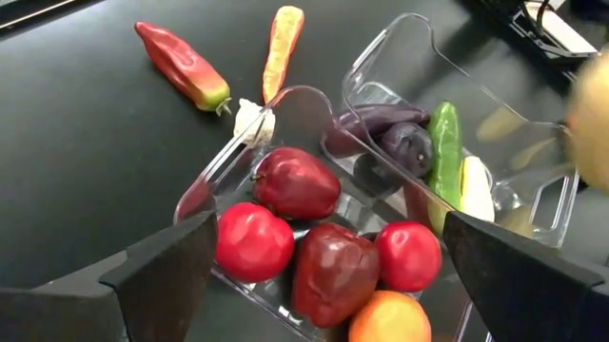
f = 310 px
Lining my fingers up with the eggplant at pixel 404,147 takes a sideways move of 94 mm right.
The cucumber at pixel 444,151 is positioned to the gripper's right.
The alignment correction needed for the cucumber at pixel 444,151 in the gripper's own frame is 152 mm right and 44 mm down.
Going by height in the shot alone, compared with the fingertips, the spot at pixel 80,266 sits lower.
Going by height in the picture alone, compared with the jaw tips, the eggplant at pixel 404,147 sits higher.
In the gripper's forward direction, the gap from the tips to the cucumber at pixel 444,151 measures 253 mm.
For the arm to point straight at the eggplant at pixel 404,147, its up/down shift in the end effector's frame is 31 mm down.
